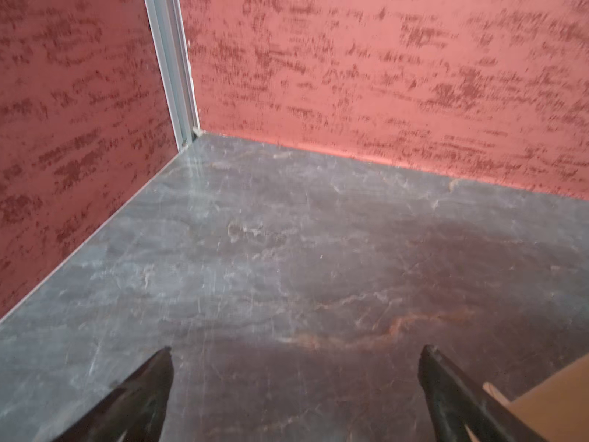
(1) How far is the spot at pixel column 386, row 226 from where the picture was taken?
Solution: 30.5 centimeters.
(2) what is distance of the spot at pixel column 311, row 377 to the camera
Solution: 18.1 centimeters.
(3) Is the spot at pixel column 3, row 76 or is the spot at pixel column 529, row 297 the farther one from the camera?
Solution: The spot at pixel column 529, row 297.
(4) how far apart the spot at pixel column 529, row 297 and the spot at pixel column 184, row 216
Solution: 37.4 centimeters.
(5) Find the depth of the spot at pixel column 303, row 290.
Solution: 23.2 centimeters.
